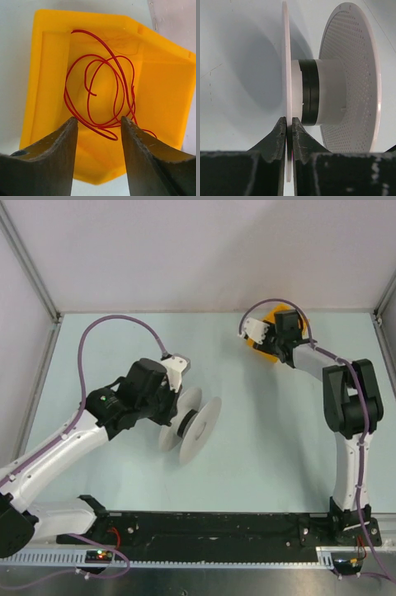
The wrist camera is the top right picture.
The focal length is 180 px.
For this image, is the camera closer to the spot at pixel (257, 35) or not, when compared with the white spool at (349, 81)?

no

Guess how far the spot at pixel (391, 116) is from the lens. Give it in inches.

14in

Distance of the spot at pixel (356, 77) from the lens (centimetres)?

16cm

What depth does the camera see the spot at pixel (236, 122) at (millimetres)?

315mm

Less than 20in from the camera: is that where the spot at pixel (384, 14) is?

yes

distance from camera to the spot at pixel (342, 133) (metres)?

0.18m

